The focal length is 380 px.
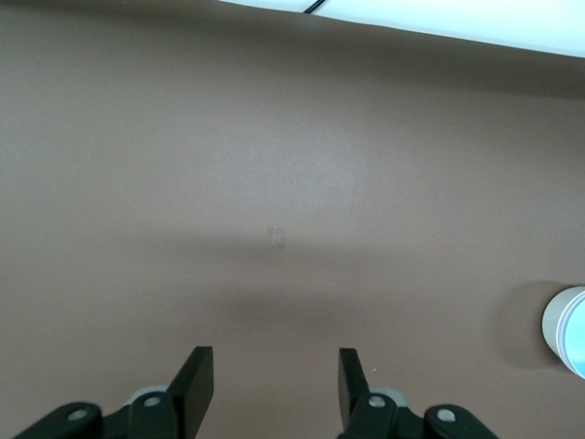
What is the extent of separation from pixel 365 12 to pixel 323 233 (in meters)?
0.281

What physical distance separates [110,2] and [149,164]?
0.200 meters

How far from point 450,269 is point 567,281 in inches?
6.20

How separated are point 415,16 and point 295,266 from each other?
1.151 ft

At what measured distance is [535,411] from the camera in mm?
496

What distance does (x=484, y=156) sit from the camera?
0.473 m

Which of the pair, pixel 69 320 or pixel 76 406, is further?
pixel 69 320

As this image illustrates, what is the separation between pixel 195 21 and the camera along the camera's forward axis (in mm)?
461

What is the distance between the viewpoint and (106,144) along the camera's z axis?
470 mm

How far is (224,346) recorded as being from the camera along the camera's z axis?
487 mm

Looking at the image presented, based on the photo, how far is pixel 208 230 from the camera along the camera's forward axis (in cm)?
47.8

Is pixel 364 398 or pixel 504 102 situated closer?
pixel 364 398

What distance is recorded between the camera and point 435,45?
465 mm

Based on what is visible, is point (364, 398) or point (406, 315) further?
point (406, 315)

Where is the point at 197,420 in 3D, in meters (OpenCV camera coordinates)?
(-0.035, 0.074, 0.138)

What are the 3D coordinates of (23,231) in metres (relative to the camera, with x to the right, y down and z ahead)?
(-0.340, 0.015, 0.477)

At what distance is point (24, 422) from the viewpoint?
0.493 meters
